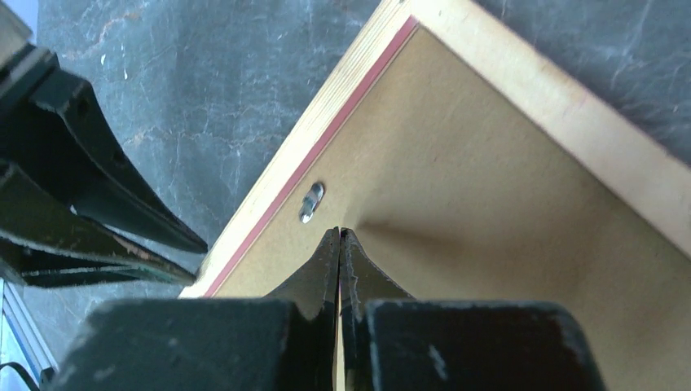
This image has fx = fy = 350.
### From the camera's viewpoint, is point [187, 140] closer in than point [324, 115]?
No.

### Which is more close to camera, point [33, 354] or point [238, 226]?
point [238, 226]

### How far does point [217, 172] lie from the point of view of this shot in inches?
9.1

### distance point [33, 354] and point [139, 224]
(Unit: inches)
19.9

